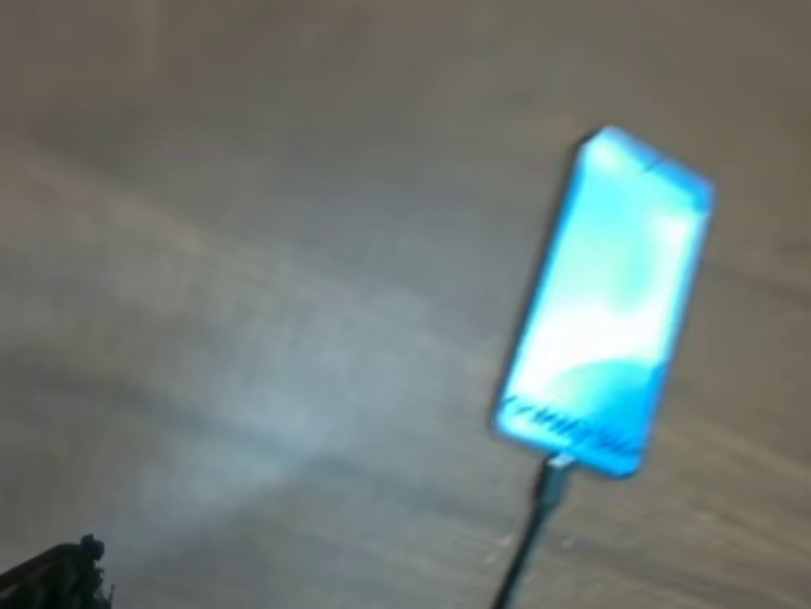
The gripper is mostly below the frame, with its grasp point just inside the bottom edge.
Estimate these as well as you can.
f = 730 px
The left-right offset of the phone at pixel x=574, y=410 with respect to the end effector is two inches to the right.
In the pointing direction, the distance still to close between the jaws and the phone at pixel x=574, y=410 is eight inches.
